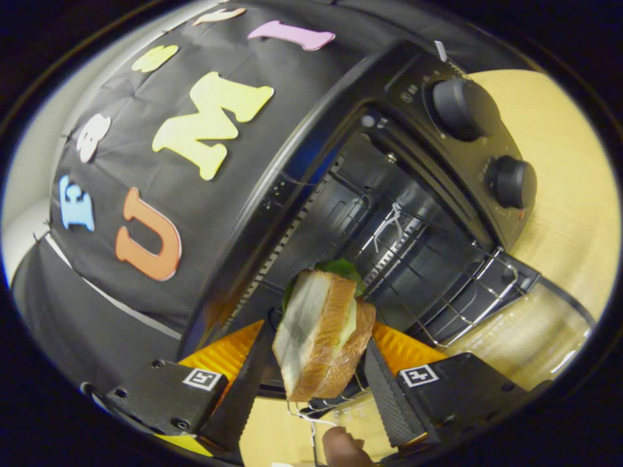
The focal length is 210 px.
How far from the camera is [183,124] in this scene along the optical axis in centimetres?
46.3

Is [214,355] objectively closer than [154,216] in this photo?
Yes

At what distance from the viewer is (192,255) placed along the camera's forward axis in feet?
1.800

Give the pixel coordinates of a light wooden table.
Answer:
[567,194]

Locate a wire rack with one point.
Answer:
(450,285)

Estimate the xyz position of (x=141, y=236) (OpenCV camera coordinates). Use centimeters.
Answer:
(-55.2, 0.3, 52.9)

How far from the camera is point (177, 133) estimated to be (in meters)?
0.469

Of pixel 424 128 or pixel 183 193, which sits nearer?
pixel 424 128

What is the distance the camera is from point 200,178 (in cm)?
50.0

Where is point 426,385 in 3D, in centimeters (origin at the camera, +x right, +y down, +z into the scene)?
(4.3, 6.4, 4.9)

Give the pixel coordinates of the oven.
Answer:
(346, 97)

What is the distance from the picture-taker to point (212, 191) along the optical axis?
508 millimetres

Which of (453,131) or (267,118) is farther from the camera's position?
(267,118)

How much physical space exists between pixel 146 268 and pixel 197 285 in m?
0.213

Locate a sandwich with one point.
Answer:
(320,337)

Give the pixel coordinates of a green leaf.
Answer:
[340,267]

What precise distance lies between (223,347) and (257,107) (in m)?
0.588

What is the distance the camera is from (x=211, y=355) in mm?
82

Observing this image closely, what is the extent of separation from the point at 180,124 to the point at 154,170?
178mm

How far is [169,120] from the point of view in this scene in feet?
1.502

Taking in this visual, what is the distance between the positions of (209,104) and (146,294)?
2.505 feet

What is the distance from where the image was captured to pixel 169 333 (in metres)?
0.608
